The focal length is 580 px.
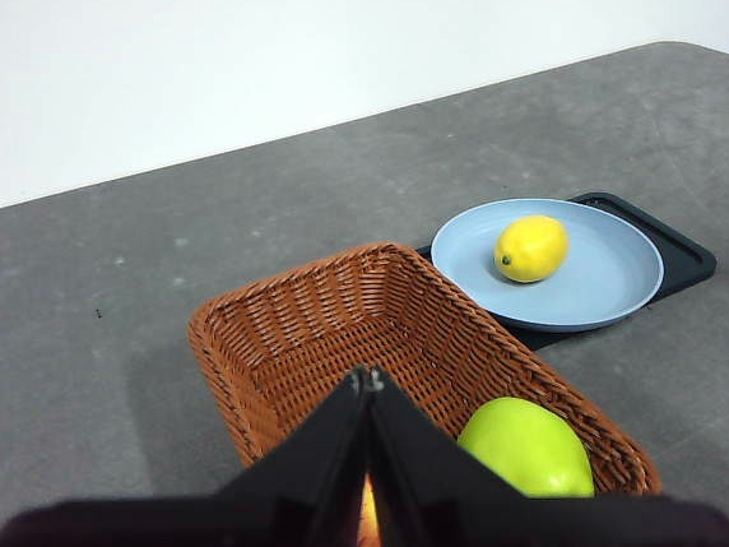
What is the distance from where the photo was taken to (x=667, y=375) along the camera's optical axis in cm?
44.5

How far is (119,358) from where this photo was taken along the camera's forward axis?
49.5cm

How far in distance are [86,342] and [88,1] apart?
38.8 cm

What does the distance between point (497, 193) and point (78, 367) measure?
1.541 feet

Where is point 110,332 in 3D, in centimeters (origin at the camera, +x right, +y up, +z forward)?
(-22.8, -5.3, 52.3)

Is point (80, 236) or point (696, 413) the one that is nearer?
point (696, 413)

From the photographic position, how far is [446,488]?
79 millimetres

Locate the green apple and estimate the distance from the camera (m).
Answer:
(525,446), 0.304 m

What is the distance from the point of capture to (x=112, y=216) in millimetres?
686

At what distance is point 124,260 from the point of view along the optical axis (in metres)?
0.612

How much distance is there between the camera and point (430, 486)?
3.16 inches

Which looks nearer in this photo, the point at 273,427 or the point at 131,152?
the point at 273,427

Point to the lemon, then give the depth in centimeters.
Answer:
[532, 249], 50.0 centimeters

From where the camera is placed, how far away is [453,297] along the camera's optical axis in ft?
1.428

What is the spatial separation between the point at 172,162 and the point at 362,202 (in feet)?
0.940

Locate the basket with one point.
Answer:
(333, 320)

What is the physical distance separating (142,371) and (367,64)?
55.4 centimetres

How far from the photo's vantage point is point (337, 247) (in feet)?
1.991

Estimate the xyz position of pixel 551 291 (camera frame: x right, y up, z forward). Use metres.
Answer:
(0.168, -0.016, 0.520)
